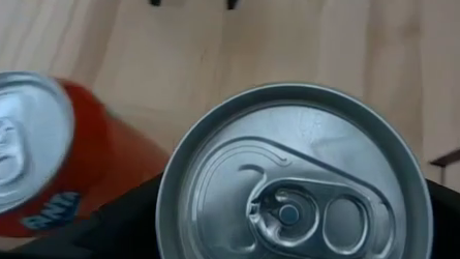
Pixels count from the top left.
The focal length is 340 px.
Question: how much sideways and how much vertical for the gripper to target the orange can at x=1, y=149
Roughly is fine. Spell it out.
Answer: left: eleven centimetres / up: zero centimetres

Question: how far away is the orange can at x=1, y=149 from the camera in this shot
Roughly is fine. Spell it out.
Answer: thirteen centimetres

